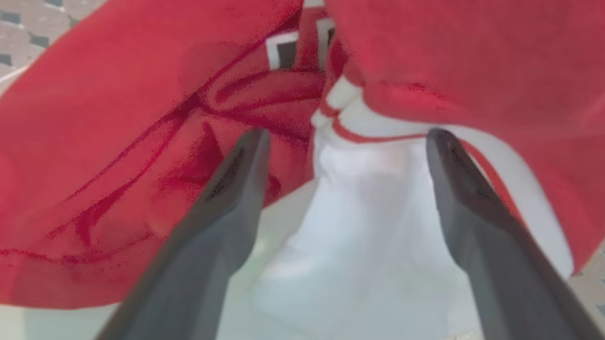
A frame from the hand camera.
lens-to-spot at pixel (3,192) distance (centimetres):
14.5
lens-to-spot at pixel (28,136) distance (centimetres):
13.6
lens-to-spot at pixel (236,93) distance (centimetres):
14.7
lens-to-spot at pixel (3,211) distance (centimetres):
14.8
